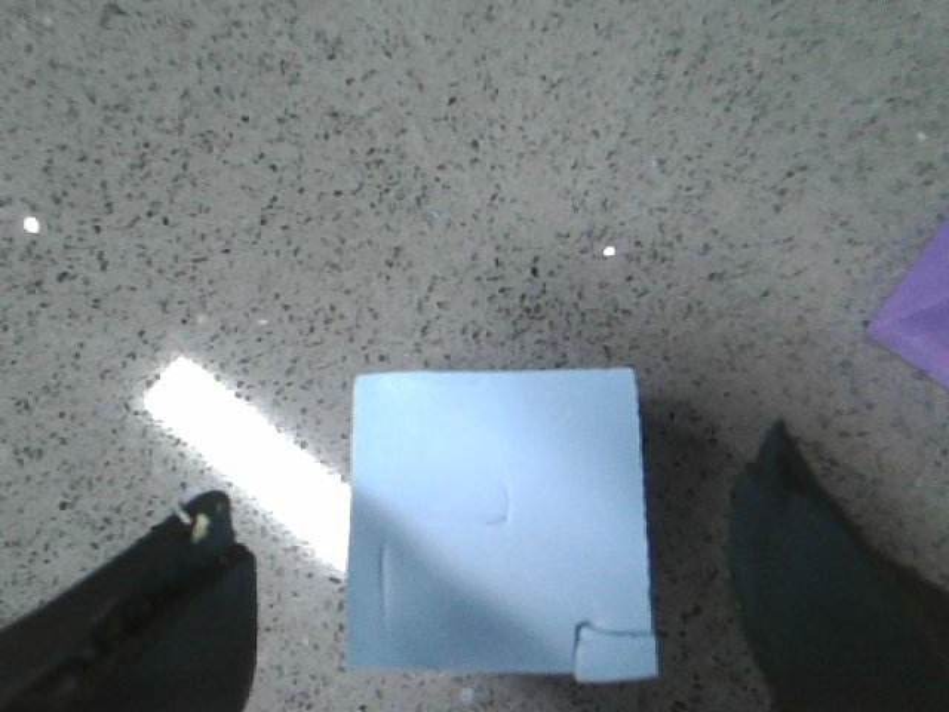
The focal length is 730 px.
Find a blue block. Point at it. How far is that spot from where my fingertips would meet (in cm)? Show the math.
Where the fingertips would meet: pixel (488, 539), depth ≈ 11.7 cm
Blue block: pixel (498, 549), depth ≈ 15.1 cm
Ahead = object depth - fingertip depth = 15.1 - 11.7 = 3.4 cm
Right of the fingertips ≈ 0.3 cm
Down from the fingertips ≈ 1.1 cm
Straight-line distance = √(ahead² + right² + down²) = √(3.4² + 0.3² + 1.1²) = 3.6 cm
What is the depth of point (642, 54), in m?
0.231
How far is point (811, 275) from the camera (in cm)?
21.6
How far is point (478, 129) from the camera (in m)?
0.230
